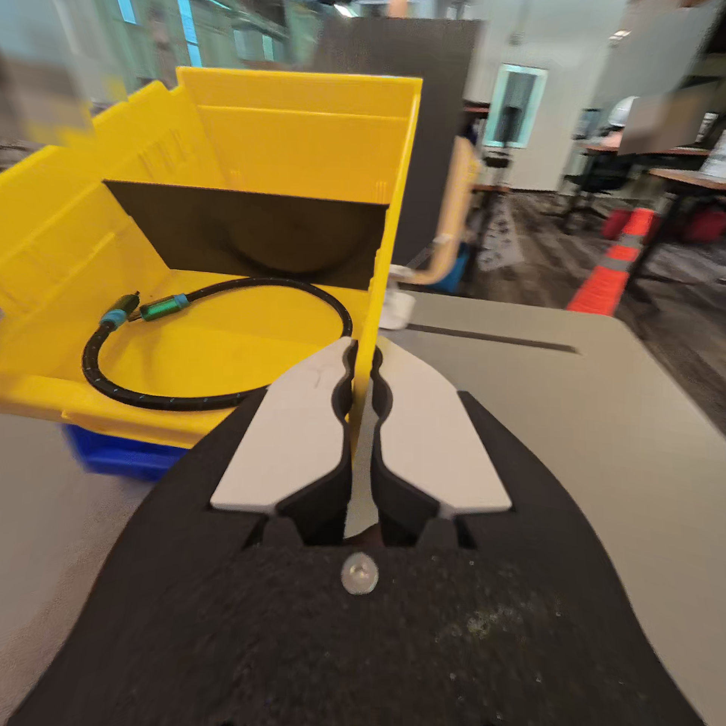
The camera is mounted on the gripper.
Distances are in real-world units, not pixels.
Query: Say how far point (550, 238) is from point (14, 329).
Result: 4.34 m
Query: What's the camera depth reading for point (84, 223)?
Result: 0.20 m
Query: Estimate the distance from the camera to point (497, 39).
Result: 4.68 m
Query: Guess how far point (440, 486) is from the lens.
Result: 0.07 m
Query: Point (719, 154) — depth?
Result: 1.97 m
Query: How far away from the viewer does point (550, 238) sit?
Result: 3.52 m
Query: For this image, is the camera closer to point (646, 72) or not, when compared with point (14, 329)? True or false?
Result: false
Query: Measure the straight-line distance from point (646, 72) to point (719, 154).
Result: 4.48 m
